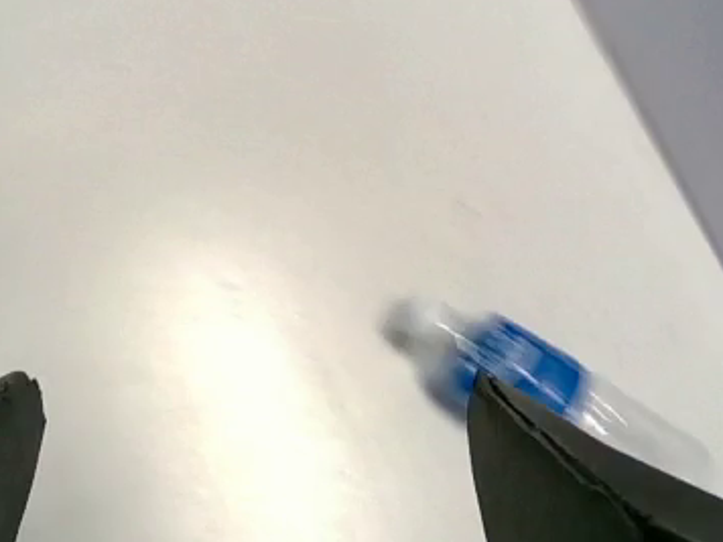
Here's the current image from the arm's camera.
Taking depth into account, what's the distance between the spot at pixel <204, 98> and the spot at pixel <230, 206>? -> around 7.9 cm
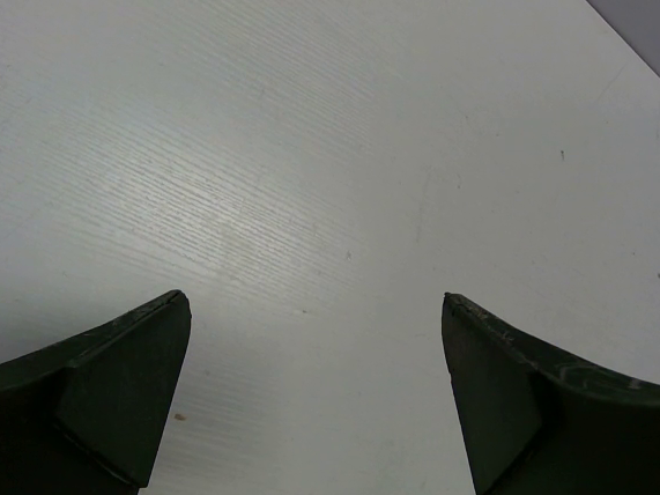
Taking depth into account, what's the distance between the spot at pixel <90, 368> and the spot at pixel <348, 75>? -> around 29.1 cm
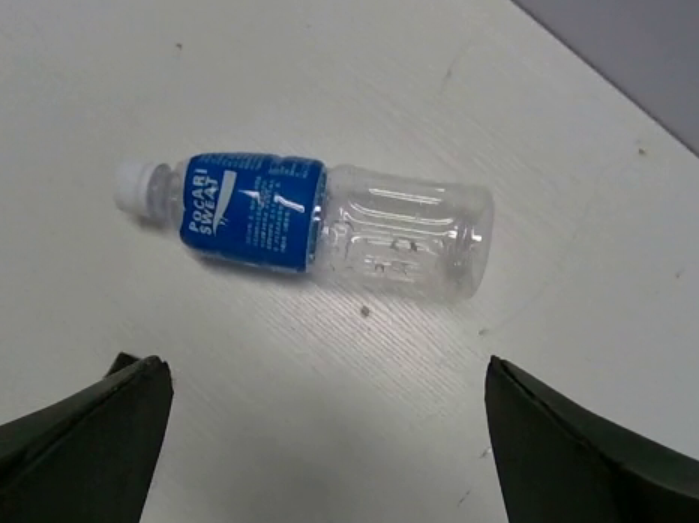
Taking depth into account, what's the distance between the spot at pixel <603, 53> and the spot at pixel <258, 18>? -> around 21.8 cm
